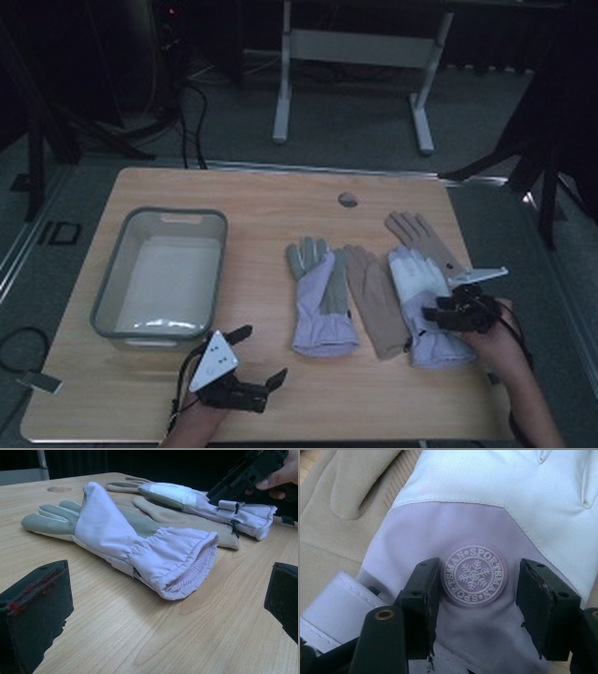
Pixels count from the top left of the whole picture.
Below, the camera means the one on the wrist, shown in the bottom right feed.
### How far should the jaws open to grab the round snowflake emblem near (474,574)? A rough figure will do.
1 inch

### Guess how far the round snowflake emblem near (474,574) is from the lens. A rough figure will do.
4 inches

